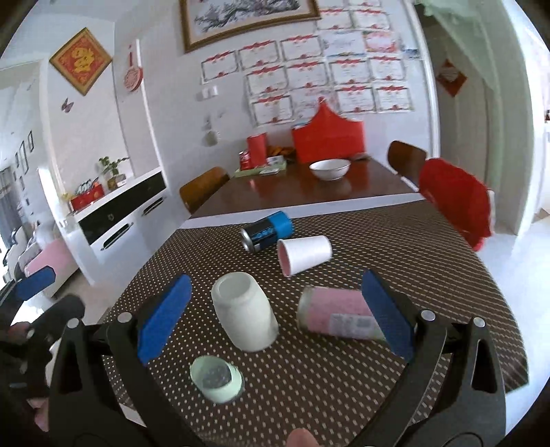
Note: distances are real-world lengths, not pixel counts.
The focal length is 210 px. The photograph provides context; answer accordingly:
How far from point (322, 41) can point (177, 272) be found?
4.886ft

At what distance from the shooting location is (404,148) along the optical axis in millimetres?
951

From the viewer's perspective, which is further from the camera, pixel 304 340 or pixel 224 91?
pixel 224 91

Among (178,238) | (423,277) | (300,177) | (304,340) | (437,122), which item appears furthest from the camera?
(437,122)

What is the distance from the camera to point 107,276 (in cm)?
94.1

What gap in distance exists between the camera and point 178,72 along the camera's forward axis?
1.210 meters

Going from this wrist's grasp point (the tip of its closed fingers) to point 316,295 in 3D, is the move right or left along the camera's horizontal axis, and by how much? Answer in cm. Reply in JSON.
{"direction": "right", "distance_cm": 5.2}

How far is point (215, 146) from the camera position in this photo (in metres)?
1.459

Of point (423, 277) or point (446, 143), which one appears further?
point (446, 143)

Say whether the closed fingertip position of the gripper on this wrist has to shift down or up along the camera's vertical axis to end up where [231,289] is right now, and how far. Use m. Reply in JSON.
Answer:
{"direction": "down", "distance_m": 0.056}

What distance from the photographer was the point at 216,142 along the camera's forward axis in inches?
56.73

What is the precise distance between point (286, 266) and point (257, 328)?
0.563 feet

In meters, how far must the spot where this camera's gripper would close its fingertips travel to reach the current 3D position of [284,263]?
0.294

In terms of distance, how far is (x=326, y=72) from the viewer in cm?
112.2

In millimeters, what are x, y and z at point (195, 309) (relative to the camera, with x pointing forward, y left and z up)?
(354, 154, -181)

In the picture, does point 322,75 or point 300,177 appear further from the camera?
point 322,75

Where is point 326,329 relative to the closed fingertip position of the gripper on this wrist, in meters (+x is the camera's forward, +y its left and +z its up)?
(0.109, -0.063, -0.110)

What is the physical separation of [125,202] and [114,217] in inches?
5.87

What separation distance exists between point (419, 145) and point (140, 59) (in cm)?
234.0

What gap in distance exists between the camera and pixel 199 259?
1.670 feet

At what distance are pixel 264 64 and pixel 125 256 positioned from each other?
1.556m

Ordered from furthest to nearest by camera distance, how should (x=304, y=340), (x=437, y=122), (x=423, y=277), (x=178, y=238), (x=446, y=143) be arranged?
(x=446, y=143) → (x=437, y=122) → (x=178, y=238) → (x=423, y=277) → (x=304, y=340)

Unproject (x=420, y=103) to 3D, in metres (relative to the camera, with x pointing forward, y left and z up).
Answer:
(1.089, -1.017, 0.785)

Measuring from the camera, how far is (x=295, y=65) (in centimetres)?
112.8

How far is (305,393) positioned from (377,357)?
0.105 m

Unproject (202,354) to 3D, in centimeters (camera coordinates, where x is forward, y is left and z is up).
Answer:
(26.3, 11.5, -21.8)

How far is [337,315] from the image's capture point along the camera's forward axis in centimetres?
23.3
